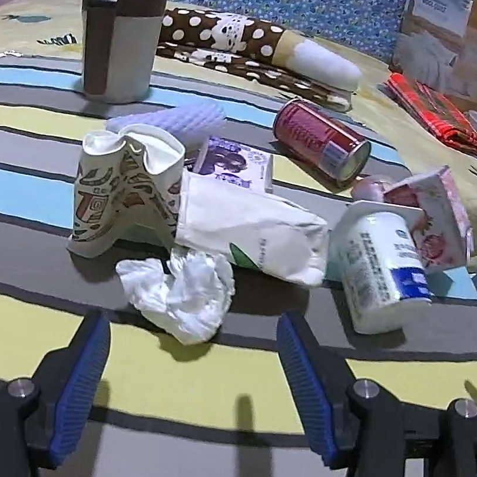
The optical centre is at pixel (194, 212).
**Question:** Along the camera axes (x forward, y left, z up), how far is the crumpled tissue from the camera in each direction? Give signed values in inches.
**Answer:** [5.9, 0.2, -1.1]

